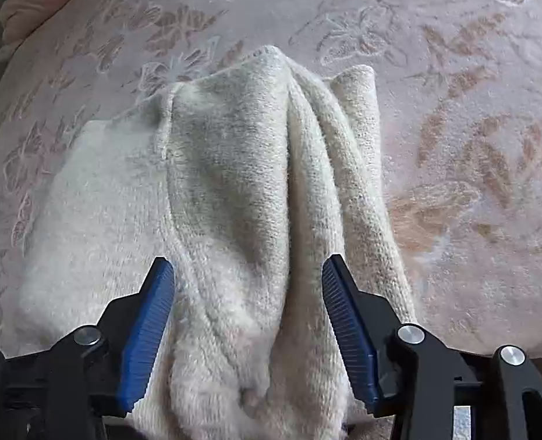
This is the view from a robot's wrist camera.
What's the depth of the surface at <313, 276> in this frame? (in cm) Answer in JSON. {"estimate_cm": 15.9}
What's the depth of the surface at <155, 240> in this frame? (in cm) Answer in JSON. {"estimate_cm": 18.8}
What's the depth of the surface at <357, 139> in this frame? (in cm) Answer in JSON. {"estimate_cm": 19.3}
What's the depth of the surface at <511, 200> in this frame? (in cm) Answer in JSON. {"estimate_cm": 16.8}
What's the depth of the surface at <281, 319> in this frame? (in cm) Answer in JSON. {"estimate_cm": 16.2}
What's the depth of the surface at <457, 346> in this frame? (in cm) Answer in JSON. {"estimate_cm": 16.2}
